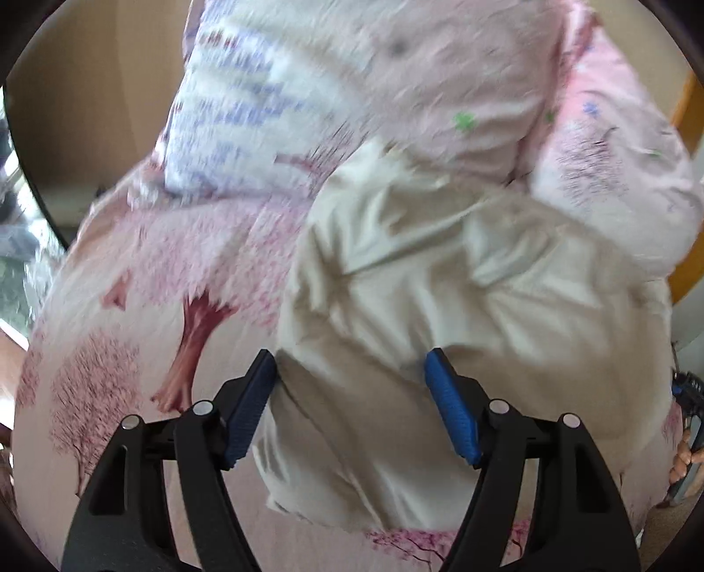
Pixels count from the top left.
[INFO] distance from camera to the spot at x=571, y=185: 250 millimetres
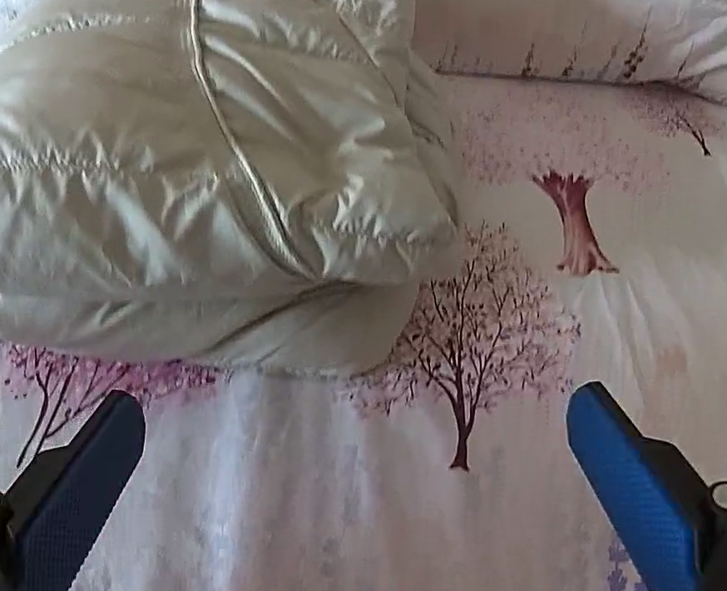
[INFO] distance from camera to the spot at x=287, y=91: 183 millimetres
